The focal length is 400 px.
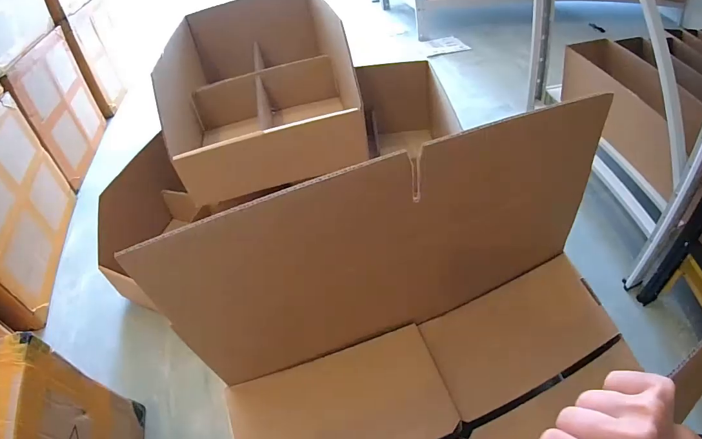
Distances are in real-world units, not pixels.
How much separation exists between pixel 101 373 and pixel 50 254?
0.451m

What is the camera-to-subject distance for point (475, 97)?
47.84 inches

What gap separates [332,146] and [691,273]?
0.751 metres

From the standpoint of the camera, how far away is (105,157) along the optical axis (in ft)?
4.309

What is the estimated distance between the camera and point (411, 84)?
38.72 inches

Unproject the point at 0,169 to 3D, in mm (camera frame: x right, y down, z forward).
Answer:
(-901, -141, 720)

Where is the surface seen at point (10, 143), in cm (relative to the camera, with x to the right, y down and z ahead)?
(-93.6, -22.4, 78.0)

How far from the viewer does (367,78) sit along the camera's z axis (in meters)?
1.058

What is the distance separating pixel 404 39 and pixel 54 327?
1.767 m

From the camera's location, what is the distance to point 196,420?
61.5 centimetres

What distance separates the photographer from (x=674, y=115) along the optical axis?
0.486 m

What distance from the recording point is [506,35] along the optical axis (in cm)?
157.0

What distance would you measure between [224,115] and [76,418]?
674mm

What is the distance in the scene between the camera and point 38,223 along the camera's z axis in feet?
2.859

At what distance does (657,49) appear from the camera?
1.520 feet

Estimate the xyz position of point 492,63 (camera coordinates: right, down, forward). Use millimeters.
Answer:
(561, -605, 1394)
